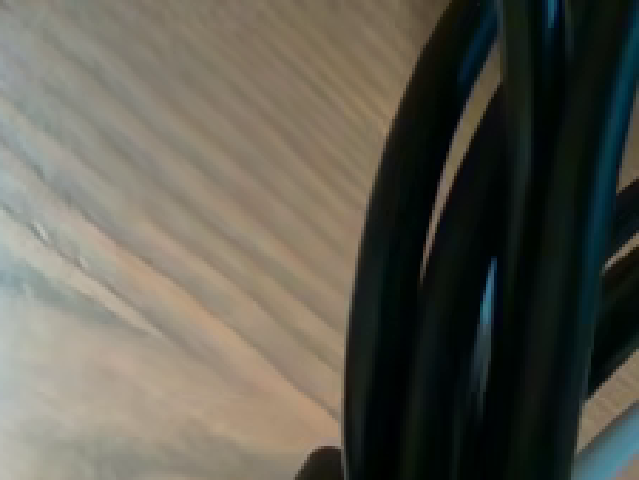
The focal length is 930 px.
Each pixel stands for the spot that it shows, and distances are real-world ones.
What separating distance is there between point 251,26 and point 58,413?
0.338 feet

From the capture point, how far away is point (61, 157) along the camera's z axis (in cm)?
20.7

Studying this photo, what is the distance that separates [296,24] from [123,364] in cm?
9.2

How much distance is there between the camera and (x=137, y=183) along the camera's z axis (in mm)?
214

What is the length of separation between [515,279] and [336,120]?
152 mm

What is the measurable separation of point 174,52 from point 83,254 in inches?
1.99

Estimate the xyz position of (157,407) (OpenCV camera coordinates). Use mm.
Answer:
(-39, 41, 240)

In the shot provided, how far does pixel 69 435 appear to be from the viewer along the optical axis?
236mm

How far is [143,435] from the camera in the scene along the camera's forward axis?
9.55 inches

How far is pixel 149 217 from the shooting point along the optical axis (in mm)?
219

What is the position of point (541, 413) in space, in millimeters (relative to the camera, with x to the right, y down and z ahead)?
(18, 14, 75)

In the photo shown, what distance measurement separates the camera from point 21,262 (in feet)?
0.703

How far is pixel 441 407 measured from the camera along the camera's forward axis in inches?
3.11

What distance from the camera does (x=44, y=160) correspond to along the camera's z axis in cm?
20.6

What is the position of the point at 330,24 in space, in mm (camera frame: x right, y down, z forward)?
(3, -50, 212)

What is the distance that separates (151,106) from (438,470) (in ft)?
0.477

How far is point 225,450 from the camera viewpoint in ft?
0.829
